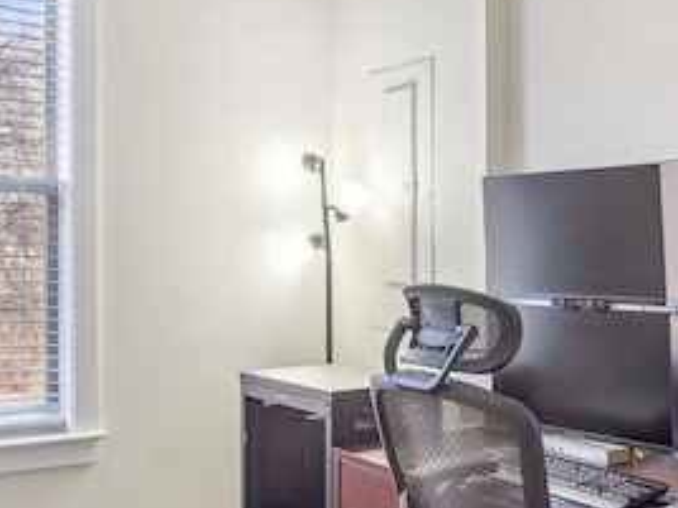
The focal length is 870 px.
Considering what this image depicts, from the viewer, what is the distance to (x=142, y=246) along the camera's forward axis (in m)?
3.32

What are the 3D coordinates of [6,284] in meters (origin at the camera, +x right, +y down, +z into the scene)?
(-1.19, 0.11, 3.10)

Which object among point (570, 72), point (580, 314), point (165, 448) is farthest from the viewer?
point (165, 448)

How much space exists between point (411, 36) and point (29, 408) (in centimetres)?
199

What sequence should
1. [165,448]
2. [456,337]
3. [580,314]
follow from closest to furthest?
[456,337], [580,314], [165,448]

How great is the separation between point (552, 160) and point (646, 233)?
679 millimetres

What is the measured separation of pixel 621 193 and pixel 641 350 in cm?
42

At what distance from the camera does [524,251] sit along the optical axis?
101 inches

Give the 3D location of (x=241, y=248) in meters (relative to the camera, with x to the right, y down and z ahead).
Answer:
(-0.40, -0.02, 3.56)

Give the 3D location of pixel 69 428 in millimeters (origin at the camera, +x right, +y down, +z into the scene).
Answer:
(-984, 637, 3177)

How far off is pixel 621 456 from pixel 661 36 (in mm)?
1221

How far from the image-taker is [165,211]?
11.1 feet

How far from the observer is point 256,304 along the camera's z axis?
3605 mm

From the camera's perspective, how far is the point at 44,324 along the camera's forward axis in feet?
10.5

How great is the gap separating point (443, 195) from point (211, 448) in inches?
53.9

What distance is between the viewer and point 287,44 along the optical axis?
3.68 metres

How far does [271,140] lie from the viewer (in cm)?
364

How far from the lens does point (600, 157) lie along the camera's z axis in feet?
9.01

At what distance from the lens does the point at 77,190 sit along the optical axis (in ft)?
10.4

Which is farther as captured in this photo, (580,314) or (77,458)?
(77,458)

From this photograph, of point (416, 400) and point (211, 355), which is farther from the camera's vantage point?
point (211, 355)

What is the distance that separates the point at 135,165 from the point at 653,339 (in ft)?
6.52

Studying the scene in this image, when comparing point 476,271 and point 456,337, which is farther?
point 476,271
